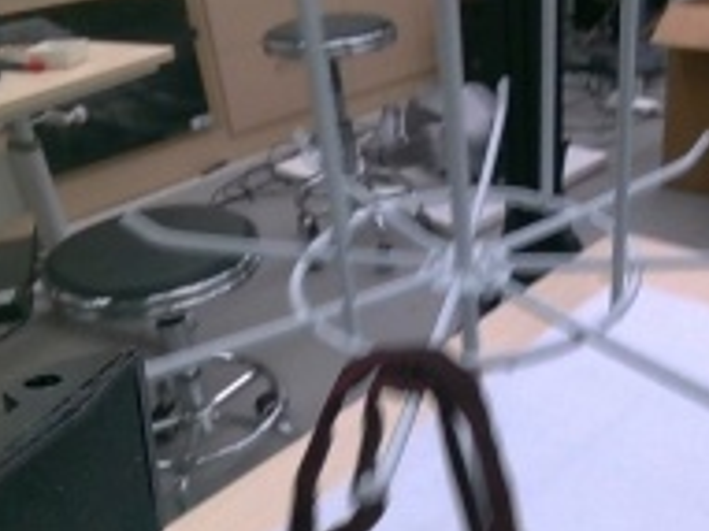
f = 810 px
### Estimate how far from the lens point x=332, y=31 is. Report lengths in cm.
203.6 cm

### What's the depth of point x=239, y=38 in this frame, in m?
3.076 m

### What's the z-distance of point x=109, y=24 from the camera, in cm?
273.3 cm

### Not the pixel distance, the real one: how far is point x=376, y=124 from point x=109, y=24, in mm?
981 mm

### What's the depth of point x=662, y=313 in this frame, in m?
0.573 m

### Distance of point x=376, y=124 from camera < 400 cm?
Yes

